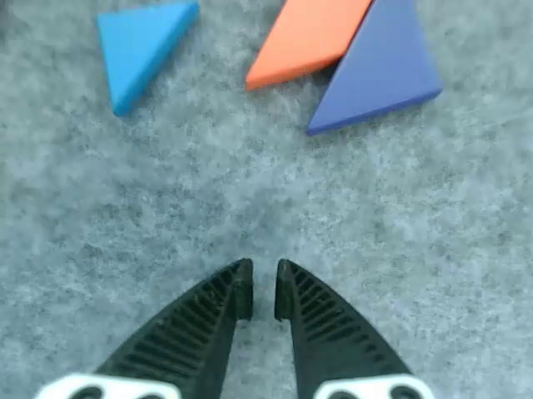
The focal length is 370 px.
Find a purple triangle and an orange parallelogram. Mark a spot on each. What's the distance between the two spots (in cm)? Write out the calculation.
Purple triangle: at (379, 71), depth ≈ 12.1 cm
Orange parallelogram: at (308, 36), depth ≈ 12.3 cm
Difference across the image ≈ 2.6 cm
Depth difference = 12.3 − 12.1 = 0.2 cm
Distance = √(difference across the image² + depth difference²) = √(2.6² + 0.2²) = 2.6 cm
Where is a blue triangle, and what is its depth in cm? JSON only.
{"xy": [141, 45], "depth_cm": 12.5}
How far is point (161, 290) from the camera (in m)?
0.127
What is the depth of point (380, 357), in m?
0.083
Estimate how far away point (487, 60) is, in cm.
12.9
